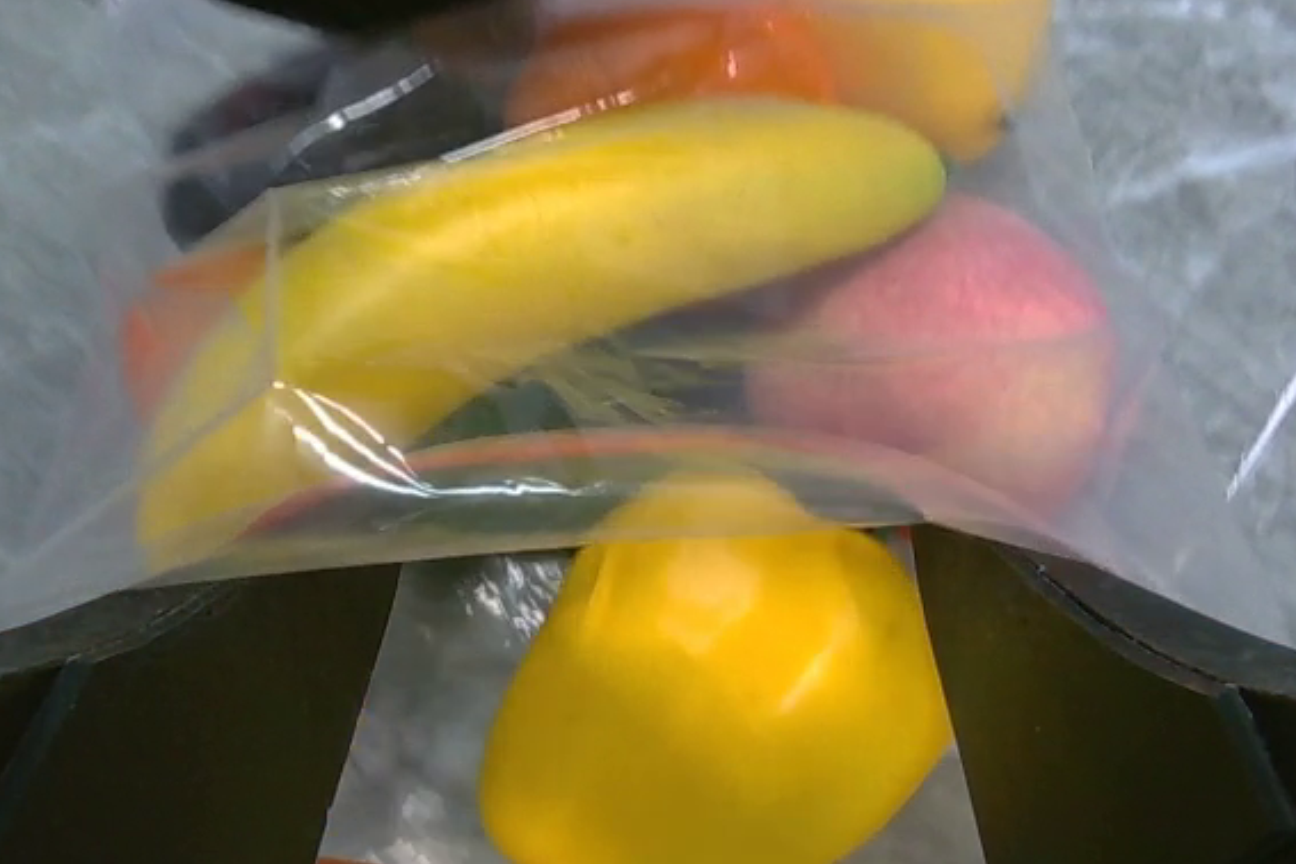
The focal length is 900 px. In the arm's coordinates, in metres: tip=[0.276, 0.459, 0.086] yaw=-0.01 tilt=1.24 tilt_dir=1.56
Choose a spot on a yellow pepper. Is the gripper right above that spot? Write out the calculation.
Yellow pepper: at (714, 718)
Where the gripper would land: (664, 576)
Offset right in the image ≈ 0.010 m
Offset up in the image ≈ -0.034 m
Image right, in the arm's axes = (cos(yaw), sin(yaw)) = (cos(-0.01), sin(-0.01)) = (1.000, -0.010)
Image up, in the arm's axes = (-sin(yaw), cos(yaw)) = (0.010, 1.000)
Move = offset right × image right + offset up × image up = 0.010 × (1.000, -0.010) + (-0.034) × (0.010, 1.000) = (0.010, -0.034) m
New position = tip + move = (0.276, 0.459) + (0.010, -0.034) = (0.286, 0.425) m
Length of the move = √(0.010² + (-0.034)²) = 0.035 m
Lined up (within 0.02 m)? 0.035 ≥ 0.02, so no
